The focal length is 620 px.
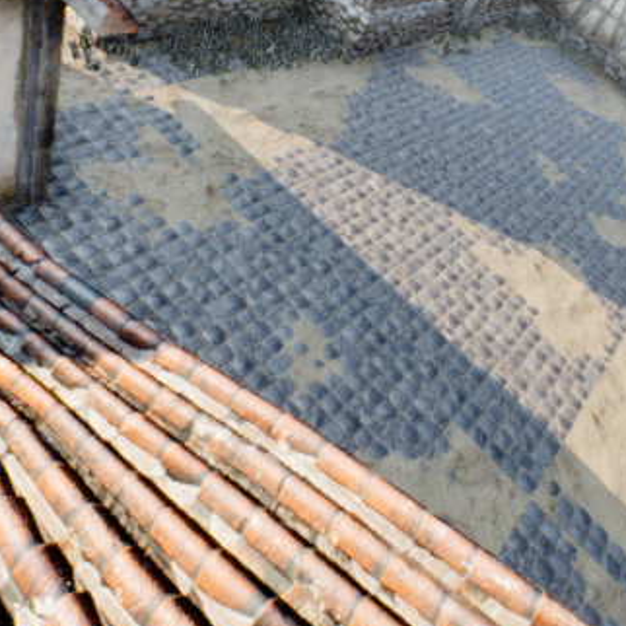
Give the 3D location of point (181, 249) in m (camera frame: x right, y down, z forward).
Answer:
(-1.65, -0.86, 8.04)

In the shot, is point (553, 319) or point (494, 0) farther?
point (494, 0)

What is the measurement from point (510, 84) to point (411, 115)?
4380mm

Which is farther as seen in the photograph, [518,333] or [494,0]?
[494,0]

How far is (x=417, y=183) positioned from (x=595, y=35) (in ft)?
38.3

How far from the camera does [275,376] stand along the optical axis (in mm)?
7420

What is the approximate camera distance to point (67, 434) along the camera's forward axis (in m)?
2.46

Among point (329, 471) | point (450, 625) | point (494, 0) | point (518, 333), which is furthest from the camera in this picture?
point (494, 0)

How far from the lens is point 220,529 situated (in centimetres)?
223

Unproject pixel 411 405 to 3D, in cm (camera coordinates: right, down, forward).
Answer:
(123, 108, 784)

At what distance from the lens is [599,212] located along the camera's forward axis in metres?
12.4

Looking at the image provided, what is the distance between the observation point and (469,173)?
37.8ft

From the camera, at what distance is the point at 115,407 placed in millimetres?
2524

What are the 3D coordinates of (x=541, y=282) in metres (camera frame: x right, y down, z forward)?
(3.85, -0.55, 10.23)

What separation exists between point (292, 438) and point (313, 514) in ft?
1.04

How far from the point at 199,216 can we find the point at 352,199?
262 centimetres

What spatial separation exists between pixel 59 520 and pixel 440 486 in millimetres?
5726

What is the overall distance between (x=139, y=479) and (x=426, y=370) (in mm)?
6292

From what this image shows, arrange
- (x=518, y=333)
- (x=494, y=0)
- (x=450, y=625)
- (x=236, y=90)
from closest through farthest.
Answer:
(x=450, y=625) < (x=518, y=333) < (x=236, y=90) < (x=494, y=0)

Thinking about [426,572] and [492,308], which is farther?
[492,308]

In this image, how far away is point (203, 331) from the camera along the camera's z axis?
7.44 metres

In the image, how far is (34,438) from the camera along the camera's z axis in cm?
239

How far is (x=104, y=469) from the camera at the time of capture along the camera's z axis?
235 cm
